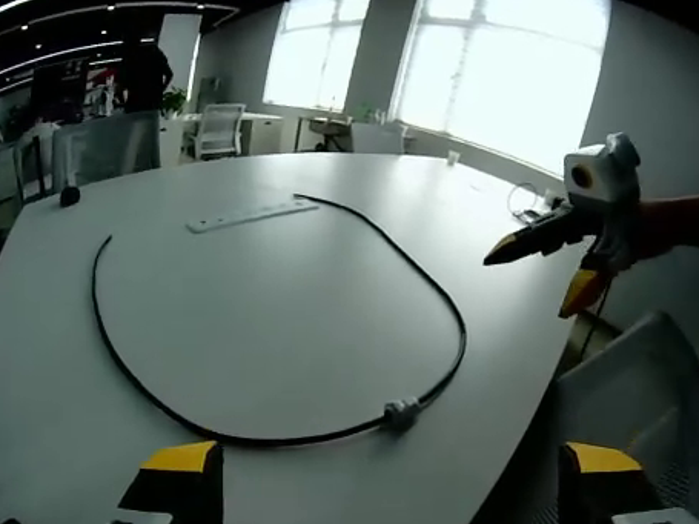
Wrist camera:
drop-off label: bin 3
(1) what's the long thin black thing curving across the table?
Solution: A black cable
(2) Is the spot at <265, 366> in front of the gland seen at <400, 414>, as seen from the camera? Return a boolean.
Solution: False
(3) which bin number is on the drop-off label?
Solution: Bin 3
(4) How far into the scene is the spot at <441, 89>, counting from the camera? Answer in inches. Just the number.
Solution: 101.3
(5) depth from camera for the spot at <114, 295>
Answer in inches. Just the number.
Solution: 13.9
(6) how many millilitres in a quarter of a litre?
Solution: A quarter of a litre is 250 millilitres.
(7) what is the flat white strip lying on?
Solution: The white table
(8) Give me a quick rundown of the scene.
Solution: A white table in an office has a long black cable curved across it, with a small grey fitting on the cable and a flat white strip near its far end. A second gripper with yellow-tipped fingers is held over the right side of the table. Chairs, desks and bright windows are in the background.
(9) closer to camera: the spot at <200, 464> or the spot at <484, 401>?
Solution: spot at <200, 464>
